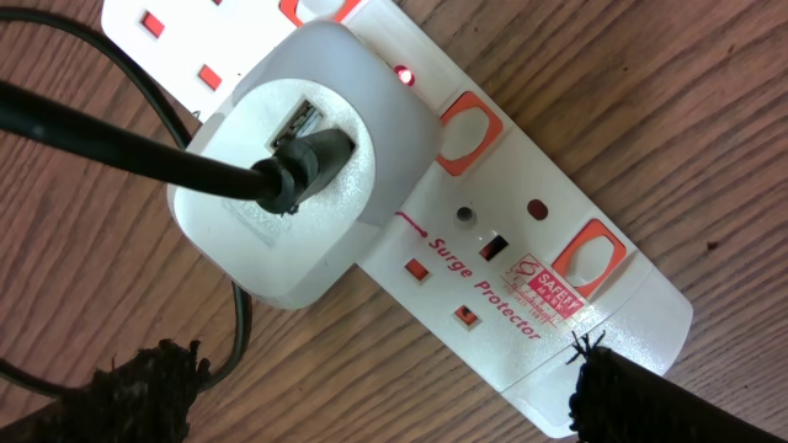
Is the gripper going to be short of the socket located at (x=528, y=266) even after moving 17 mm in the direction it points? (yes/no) Yes
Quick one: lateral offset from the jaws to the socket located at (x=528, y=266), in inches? It comes to 1.6 in right.
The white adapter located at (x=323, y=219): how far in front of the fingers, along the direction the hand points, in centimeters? Roughly 1.0 cm.
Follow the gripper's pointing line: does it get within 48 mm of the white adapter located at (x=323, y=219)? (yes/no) Yes
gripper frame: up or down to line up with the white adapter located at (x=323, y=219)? You'd move up.
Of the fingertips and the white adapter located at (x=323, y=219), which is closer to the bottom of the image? The fingertips are closer to the bottom edge than the white adapter located at (x=323, y=219).
